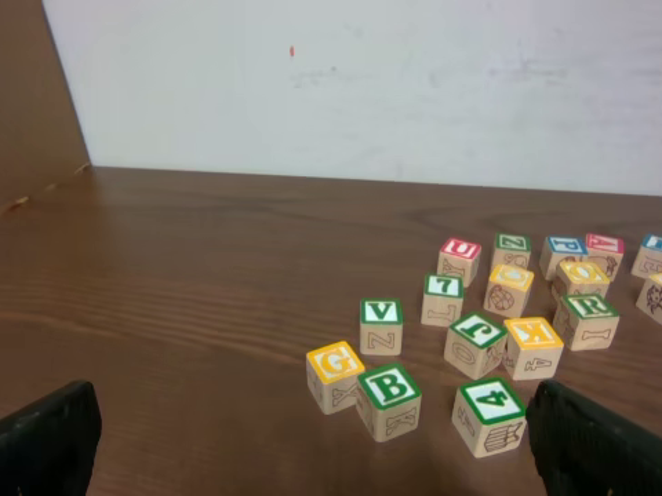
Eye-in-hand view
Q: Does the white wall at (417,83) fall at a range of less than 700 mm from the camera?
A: Yes
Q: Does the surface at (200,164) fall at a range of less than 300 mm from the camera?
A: No
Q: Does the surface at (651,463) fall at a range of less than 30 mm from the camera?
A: No
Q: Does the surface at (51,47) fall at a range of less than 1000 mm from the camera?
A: Yes
